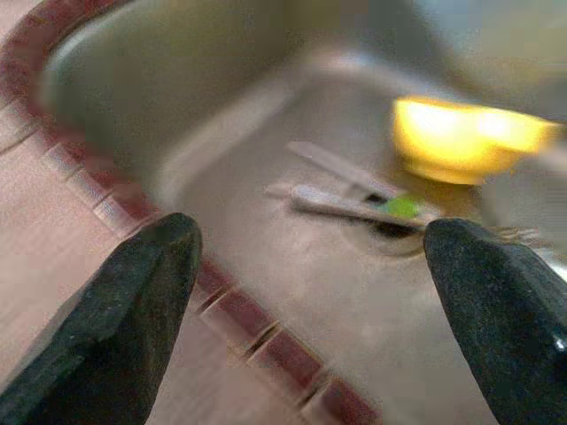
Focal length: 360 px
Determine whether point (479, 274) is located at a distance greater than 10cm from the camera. No.
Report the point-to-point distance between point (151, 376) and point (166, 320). About 1.1cm.
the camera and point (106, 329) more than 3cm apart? Yes.
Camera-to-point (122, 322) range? About 5.7cm.
